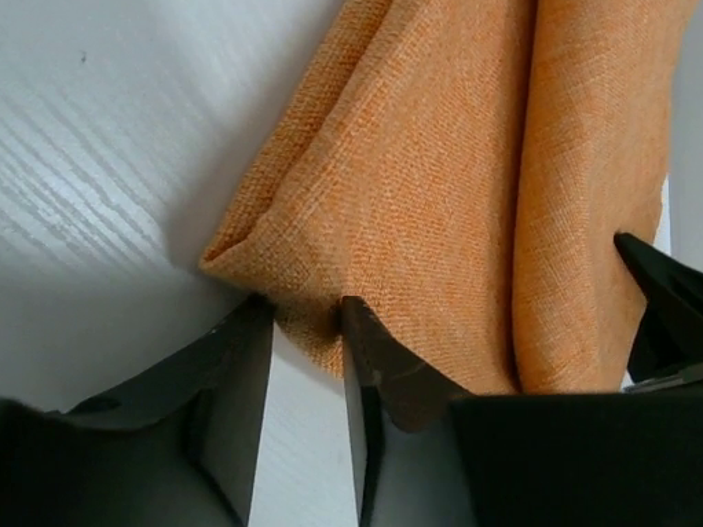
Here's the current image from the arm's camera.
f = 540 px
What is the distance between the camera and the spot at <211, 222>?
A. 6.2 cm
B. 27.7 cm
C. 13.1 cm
C. 13.1 cm

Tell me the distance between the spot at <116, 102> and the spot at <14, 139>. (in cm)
2.1 cm

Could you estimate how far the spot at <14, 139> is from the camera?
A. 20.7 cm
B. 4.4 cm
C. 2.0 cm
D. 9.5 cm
D. 9.5 cm

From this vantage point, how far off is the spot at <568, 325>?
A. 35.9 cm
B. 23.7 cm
B. 23.7 cm

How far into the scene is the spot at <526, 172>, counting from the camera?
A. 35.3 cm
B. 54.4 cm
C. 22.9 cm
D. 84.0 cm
C. 22.9 cm

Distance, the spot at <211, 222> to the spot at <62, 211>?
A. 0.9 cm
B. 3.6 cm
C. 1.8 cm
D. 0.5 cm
B. 3.6 cm

